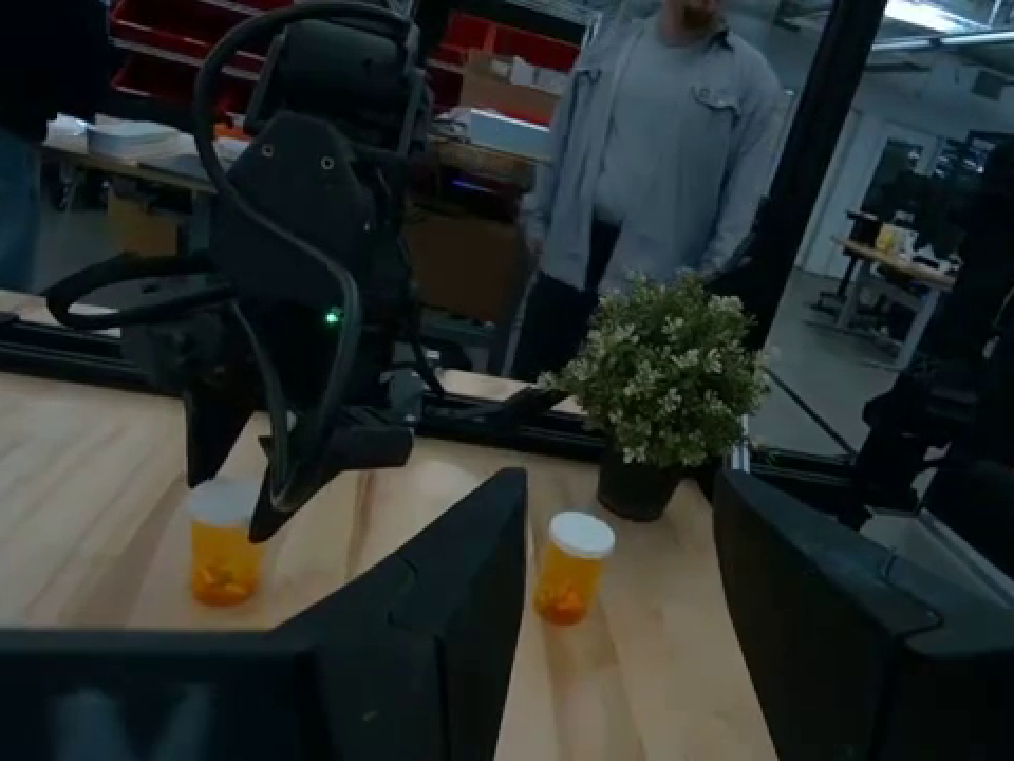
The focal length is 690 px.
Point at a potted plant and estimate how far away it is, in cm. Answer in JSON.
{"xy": [660, 381], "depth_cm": 52.6}
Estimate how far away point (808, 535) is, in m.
0.080
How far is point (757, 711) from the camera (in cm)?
44.9
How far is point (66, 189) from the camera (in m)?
3.599
